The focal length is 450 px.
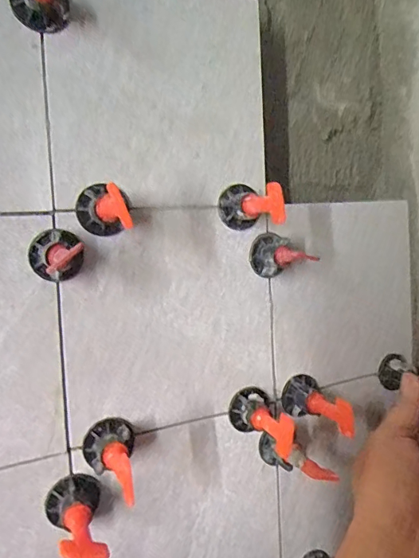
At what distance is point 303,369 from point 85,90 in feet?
0.836

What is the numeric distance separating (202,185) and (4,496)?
0.227 metres

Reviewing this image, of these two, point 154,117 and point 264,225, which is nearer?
point 154,117

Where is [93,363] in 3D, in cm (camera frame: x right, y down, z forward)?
(-7.3, 5.3, 28.8)

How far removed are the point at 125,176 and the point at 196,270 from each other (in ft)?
0.259

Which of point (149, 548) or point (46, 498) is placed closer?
point (46, 498)

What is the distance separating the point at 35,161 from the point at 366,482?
0.292m

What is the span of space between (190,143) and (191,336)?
0.132 m

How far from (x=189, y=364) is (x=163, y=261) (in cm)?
7.4

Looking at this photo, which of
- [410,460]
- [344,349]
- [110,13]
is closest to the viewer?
[110,13]

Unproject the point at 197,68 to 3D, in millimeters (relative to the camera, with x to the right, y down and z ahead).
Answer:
(-8, -144, 298)

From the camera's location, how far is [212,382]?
32.4 centimetres

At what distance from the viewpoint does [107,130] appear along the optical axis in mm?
279

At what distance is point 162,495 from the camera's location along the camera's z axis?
31.6 centimetres

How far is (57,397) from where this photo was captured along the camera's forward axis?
0.282m

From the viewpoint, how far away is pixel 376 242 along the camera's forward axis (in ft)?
1.257

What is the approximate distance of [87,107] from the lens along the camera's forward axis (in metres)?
0.272

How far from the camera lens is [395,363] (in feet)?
1.292

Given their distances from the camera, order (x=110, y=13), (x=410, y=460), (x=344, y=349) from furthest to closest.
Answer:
(x=344, y=349) → (x=410, y=460) → (x=110, y=13)

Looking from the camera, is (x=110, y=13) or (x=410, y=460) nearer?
(x=110, y=13)

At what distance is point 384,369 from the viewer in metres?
0.393

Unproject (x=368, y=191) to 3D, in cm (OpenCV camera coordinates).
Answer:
(14.9, -8.2, 41.3)

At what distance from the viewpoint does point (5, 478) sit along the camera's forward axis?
0.905 ft
